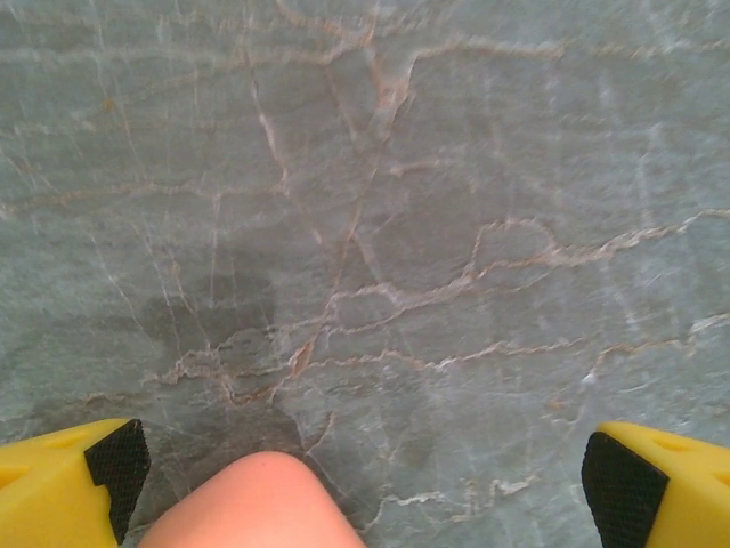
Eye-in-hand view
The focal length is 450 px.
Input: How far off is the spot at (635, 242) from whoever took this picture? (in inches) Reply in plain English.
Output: Around 6.2 inches.
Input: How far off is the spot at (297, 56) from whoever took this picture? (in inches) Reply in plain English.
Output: Around 5.0 inches.
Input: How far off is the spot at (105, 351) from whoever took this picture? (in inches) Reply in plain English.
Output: Around 4.2 inches.
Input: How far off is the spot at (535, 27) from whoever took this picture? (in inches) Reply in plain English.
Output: Around 6.0 inches.
